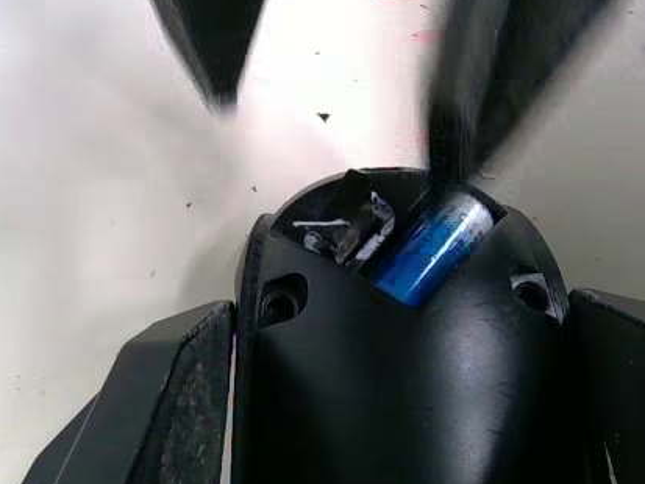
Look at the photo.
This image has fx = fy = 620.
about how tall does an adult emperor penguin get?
an adult emperor penguin stands a bit over a metre tall.

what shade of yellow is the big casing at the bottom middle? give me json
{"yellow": false, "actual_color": "black"}

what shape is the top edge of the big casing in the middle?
it's curved, like a rounded arch.

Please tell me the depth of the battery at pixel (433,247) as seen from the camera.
9.8 cm.

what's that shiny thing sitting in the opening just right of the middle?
a blue and silver cylinder, probably a battery

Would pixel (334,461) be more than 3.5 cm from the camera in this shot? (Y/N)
Y.

